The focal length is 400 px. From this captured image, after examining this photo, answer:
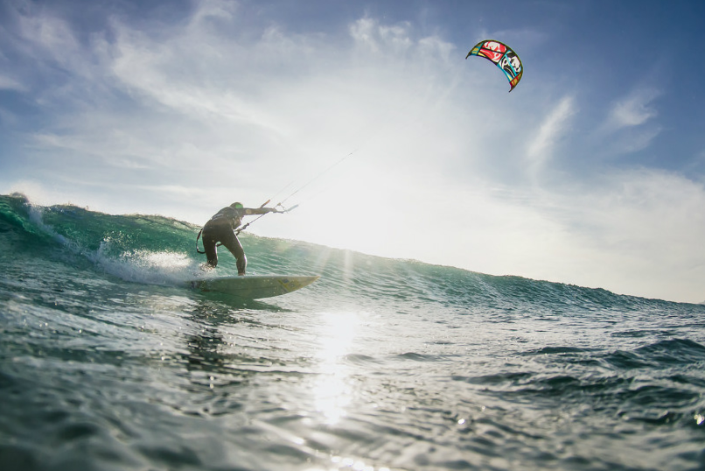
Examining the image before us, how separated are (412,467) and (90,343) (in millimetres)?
2974

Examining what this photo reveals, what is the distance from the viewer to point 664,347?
607 cm

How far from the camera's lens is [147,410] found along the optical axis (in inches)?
90.5

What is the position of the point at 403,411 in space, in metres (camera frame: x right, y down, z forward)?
(0.37, 1.28, 2.91)

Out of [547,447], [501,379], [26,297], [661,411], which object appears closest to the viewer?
[547,447]

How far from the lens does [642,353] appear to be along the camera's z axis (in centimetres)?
555

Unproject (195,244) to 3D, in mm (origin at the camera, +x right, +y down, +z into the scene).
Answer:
(-7372, 440, 18355)

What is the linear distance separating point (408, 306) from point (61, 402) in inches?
464

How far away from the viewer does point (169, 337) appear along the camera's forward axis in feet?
14.1

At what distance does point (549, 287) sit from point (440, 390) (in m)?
25.3

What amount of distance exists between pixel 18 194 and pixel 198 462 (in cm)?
1837

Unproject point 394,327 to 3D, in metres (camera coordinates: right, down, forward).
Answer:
(0.88, 1.93, 8.33)

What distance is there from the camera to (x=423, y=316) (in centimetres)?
1103

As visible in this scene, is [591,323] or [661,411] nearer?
[661,411]

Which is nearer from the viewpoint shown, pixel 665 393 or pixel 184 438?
pixel 184 438

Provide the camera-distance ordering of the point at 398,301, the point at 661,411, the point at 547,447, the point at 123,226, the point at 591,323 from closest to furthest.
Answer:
the point at 547,447
the point at 661,411
the point at 591,323
the point at 398,301
the point at 123,226

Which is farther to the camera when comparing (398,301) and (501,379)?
(398,301)

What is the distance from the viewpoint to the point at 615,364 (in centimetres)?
474

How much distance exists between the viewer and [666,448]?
249 cm

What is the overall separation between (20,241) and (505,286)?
2257cm

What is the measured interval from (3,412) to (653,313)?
21319 mm

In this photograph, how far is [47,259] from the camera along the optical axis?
9.62m

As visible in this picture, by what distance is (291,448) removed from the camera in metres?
2.12
